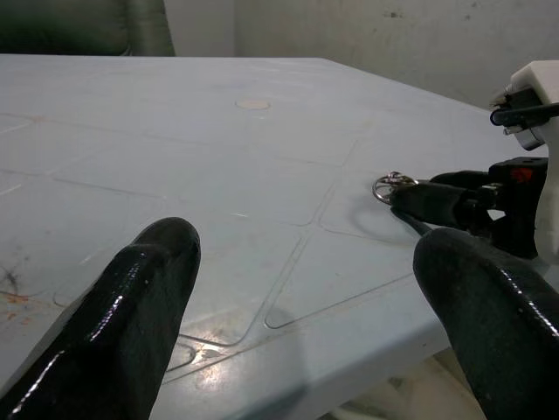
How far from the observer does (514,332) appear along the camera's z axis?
0.211ft

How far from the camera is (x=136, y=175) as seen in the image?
307 mm

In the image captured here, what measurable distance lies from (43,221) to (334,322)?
20.4 cm

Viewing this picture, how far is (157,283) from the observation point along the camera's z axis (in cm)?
7.2

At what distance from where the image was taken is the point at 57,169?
0.31 m

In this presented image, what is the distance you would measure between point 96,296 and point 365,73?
2.767ft

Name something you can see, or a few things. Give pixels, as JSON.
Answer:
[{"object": "ring", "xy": [389, 186]}]

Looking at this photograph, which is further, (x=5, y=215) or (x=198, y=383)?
(x=5, y=215)

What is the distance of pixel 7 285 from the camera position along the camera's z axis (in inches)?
7.45

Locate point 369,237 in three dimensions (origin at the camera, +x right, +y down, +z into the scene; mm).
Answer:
(61, 21, 254)

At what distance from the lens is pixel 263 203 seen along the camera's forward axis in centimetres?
28.3

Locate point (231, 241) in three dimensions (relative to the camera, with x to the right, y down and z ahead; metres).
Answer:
(-0.035, 0.022, 0.238)

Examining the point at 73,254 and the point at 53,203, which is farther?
the point at 53,203

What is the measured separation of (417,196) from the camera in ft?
0.87

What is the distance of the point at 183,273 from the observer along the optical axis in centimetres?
8.8

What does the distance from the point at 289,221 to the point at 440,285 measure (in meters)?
0.18

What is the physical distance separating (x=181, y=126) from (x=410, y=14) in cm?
77.2

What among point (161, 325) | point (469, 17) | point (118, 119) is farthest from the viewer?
point (469, 17)
